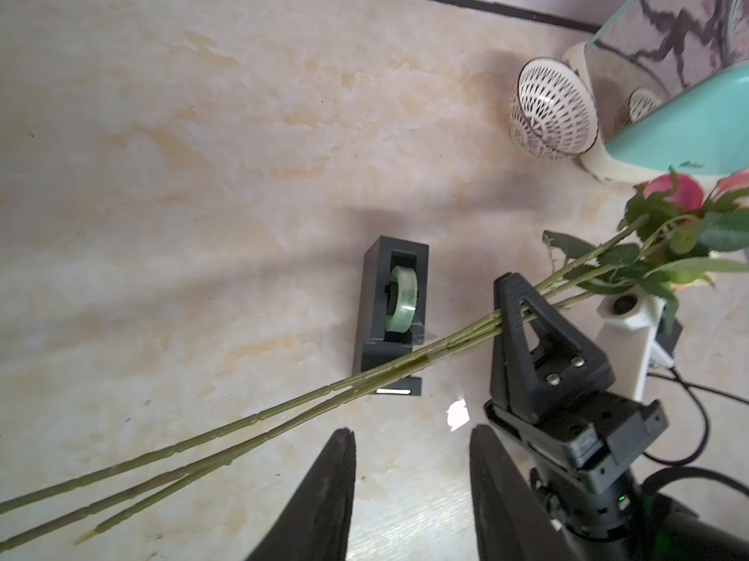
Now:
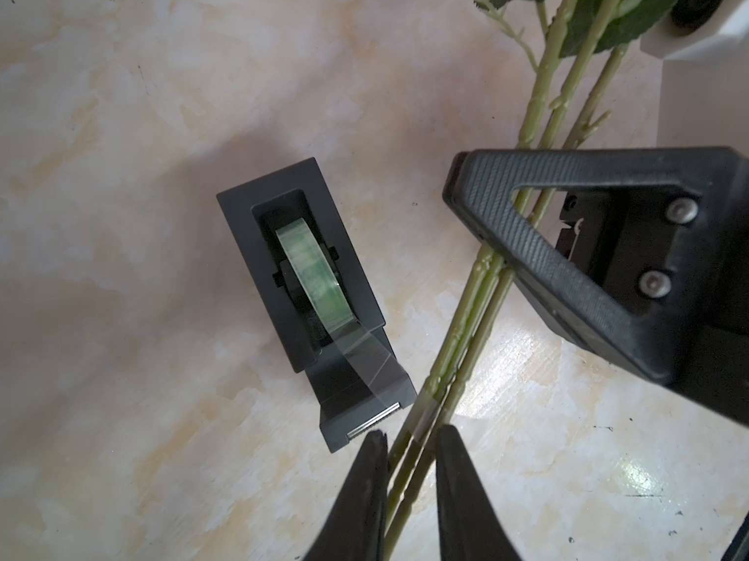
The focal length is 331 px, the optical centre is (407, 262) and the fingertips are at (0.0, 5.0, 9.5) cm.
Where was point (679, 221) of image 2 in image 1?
[574, 364]
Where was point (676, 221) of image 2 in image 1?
[573, 363]
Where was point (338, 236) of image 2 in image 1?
[422, 287]
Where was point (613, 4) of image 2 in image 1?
[590, 276]
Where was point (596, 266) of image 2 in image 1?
[536, 363]
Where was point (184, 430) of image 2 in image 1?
[268, 344]
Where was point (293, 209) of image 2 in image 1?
[409, 262]
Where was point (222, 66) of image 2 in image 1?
[393, 176]
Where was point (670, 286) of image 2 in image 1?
[558, 382]
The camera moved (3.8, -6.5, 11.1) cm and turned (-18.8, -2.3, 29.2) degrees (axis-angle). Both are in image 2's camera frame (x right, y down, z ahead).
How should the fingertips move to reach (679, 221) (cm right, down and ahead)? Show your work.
Match in image 1: (574, 364)
Lens distortion: small
Corrected for the turn = (574, 364) rotated by (18.8, 2.3, -29.2) degrees = (592, 159)
Parallax in x = 592 − 679 = -87 px
Pixels from centre = 592 − 407 = 185 px
Depth = (focal length × move right − pixels from centre × move ahead) ÷ parallax = (331 × 3.8 − 185 × 11.1) ÷ (-87) = (1257.8 − 2053.5) ÷ (-87) = -795.7 ÷ (-87) = 9.1 cm
Right of the camera = (x − centre x) × depth ÷ focal length = (679 − 407) × 9.1 ÷ 331 = 7.5 cm
Down from the camera = (y − centre y) × depth ÷ focal length = (221 − 262) × 9.1 ÷ 331 = -1.1 cm
Offset = (right, down, depth) − fingertips = (7.5, -1.1, 9.1) − (0.0, 5.0, 9.5) = (7.5, -6.1, -0.4) cm
Between the fingers? no
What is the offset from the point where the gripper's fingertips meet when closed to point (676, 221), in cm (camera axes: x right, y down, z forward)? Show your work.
Match in image 1: (573, 363)
Lens distortion: small, but non-square pixels can throw off triangulation
Estimated depth ≈ 9.4 cm
Right of the camera = (x − centre x) × depth ÷ focal length = (676 − 407) × 9.4 ÷ 331 = 7.6 cm
Down from the camera = (y − centre y) × depth ÷ focal length = (221 − 262) × 9.4 ÷ 331 = -1.2 cm
Offset = (right, down, depth) − fingertips = (7.6, -1.2, 9.4) − (0.0, 5.0, 9.5) = (7.6, -6.2, -0.1) cm
Between the fingers? no
